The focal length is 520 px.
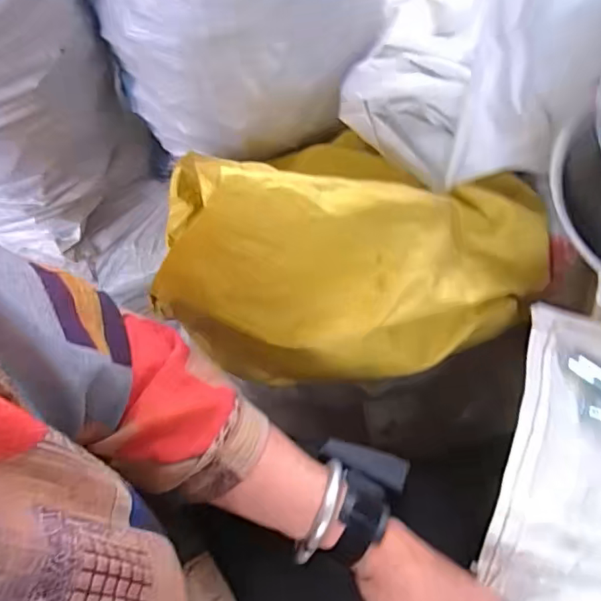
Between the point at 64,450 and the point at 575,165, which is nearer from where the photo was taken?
the point at 64,450

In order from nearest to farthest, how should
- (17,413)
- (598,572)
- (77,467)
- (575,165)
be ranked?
(17,413), (77,467), (598,572), (575,165)

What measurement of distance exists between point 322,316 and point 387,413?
33.6 cm

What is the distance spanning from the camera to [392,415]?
0.724 metres

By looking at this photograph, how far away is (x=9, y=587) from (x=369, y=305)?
30.7cm

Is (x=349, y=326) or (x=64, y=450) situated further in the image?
(x=349, y=326)

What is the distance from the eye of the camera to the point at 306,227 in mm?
377

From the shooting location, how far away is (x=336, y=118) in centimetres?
49.3

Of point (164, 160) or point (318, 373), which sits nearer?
point (318, 373)

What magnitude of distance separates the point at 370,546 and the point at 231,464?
115 mm

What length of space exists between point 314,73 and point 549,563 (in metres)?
0.423

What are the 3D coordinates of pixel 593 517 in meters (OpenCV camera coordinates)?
(0.214, 0.158, 0.380)

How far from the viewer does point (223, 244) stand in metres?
0.384

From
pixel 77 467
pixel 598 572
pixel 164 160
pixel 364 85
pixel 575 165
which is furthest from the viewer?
pixel 164 160

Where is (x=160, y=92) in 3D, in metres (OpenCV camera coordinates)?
(-0.130, -0.192, 0.482)

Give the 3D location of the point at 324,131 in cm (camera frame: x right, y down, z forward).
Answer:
(2.4, -16.5, 50.7)

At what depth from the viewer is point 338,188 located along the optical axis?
38.9cm

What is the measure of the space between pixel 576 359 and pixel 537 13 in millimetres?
295

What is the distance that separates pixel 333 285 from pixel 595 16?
33.7 cm

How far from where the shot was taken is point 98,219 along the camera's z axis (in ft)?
2.141

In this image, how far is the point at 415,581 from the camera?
34.7 cm

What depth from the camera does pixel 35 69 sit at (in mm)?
442

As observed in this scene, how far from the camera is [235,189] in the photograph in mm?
338
